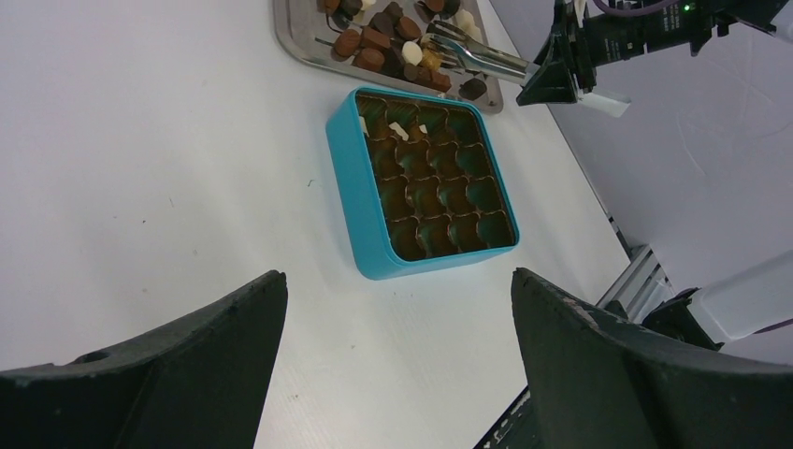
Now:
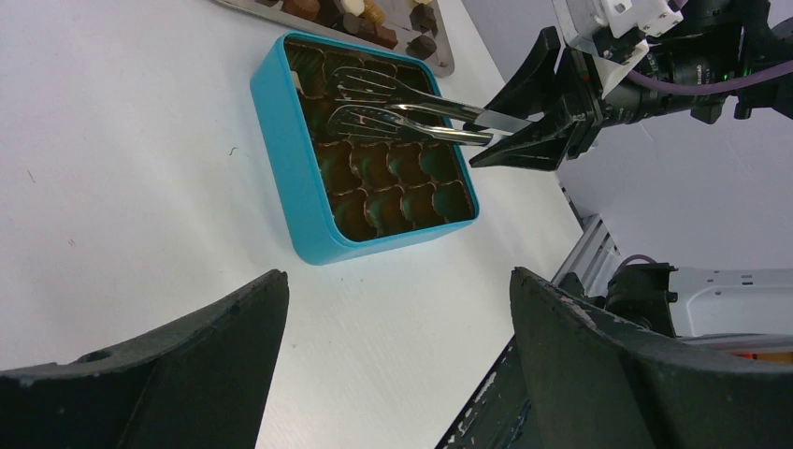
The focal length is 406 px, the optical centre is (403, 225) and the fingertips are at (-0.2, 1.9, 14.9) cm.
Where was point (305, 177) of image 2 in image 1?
[368, 206]
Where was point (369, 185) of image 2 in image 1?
[421, 213]
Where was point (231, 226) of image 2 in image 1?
[307, 245]
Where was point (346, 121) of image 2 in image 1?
[403, 159]
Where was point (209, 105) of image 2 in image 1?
[294, 145]
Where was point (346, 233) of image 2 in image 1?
[399, 253]
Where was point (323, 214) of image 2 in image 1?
[381, 236]
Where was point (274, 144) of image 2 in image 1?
[343, 176]
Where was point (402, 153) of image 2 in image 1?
[451, 186]
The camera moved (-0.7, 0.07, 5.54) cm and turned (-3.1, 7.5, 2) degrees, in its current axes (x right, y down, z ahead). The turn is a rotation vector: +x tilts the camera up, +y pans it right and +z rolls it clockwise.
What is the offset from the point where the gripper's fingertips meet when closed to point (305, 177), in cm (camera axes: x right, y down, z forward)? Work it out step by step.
Match in image 1: (368, 206)
Lens distortion: small
Corrected for the turn = (368, 206) rotated by (3.1, -7.5, -2) degrees = (312, 185)
Shift in y = 185 - 177 = 8 px, too small to triangulate
Depth ≈ 30.2 cm
Right of the camera = (x - centre x) * depth / focal length = (305 - 403) * 30.2 / 406 = -7.3 cm
Down from the camera = (y - centre y) * depth / focal length = (177 - 225) * 30.2 / 406 = -3.6 cm
Offset = (right, down, depth) - fingertips = (-7.3, -3.6, 30.2) - (-0.2, 1.9, 14.9) = (-7.1, -5.5, 15.3) cm
Between the fingers? no
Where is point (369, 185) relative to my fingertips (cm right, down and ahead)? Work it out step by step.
Match in image 1: (421, 213)
Lens distortion: small
Corrected for the turn = (421, 213) rotated by (3.1, -7.5, -2) degrees = (367, 191)
Shift in y = 191 - 185 = 6 px, too small to triangulate
Depth ≈ 34.6 cm
Right of the camera = (x - centre x) * depth / focal length = (369 - 403) * 34.6 / 406 = -2.9 cm
Down from the camera = (y - centre y) * depth / focal length = (185 - 225) * 34.6 / 406 = -3.4 cm
Offset = (right, down, depth) - fingertips = (-2.9, -3.4, 34.6) - (-0.2, 1.9, 14.9) = (-2.7, -5.3, 19.7) cm
Between the fingers? no
